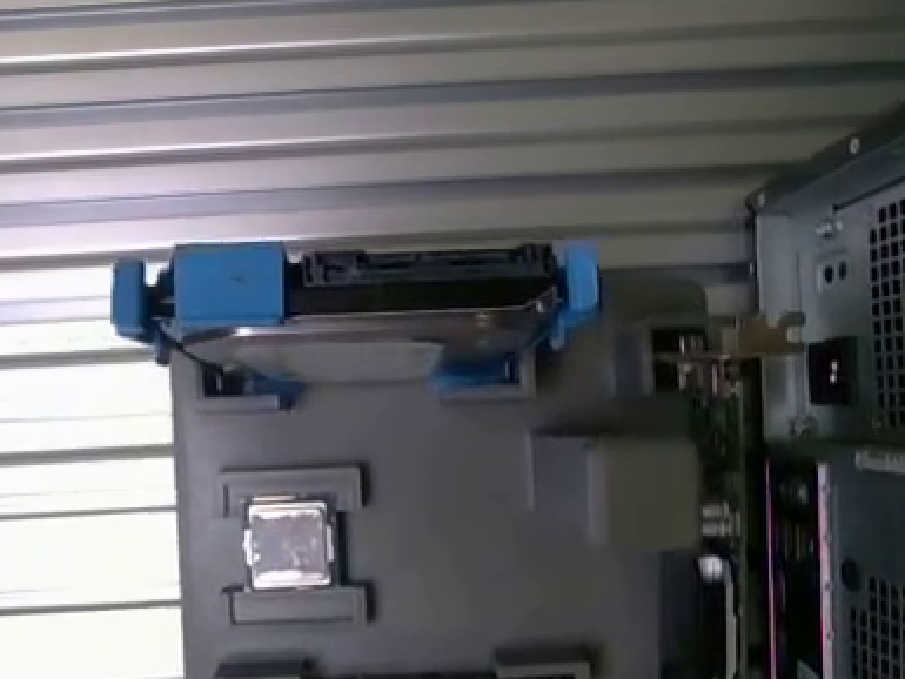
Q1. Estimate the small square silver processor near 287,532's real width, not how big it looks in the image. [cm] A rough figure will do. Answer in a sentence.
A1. From the image, the width of the small square silver processor near 287,532 is estimated at 3 cm.

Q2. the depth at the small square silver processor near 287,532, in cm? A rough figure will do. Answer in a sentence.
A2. From where the picture was taken, the small square silver processor near 287,532 is about 36 cm away.

